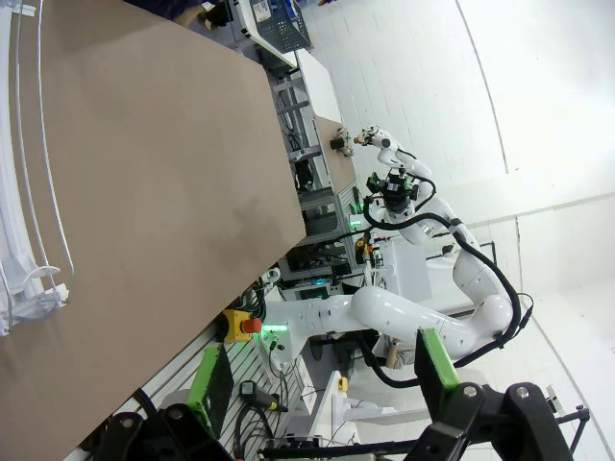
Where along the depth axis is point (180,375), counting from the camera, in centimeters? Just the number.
65.4
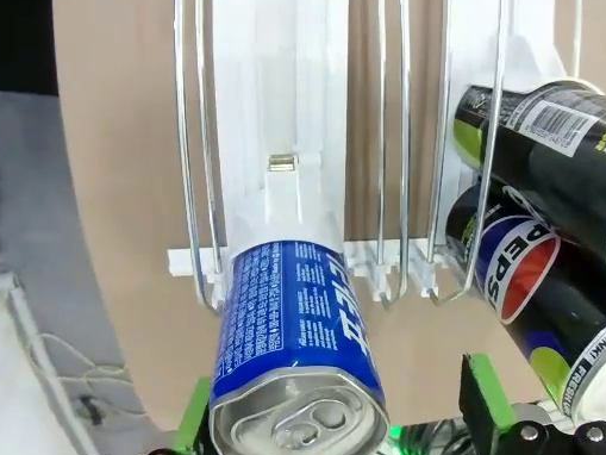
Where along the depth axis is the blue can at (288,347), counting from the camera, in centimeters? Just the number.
11.1
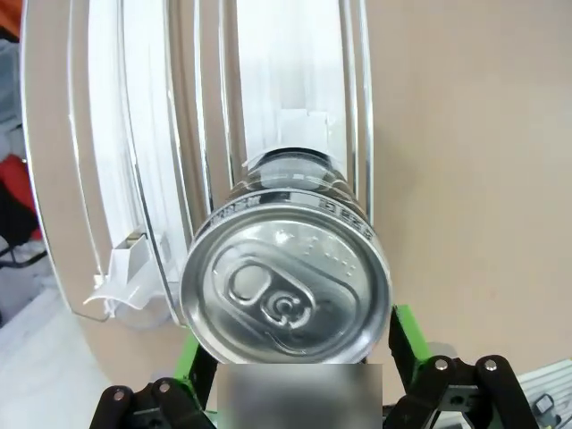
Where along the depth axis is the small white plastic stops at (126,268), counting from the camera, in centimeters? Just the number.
19.1
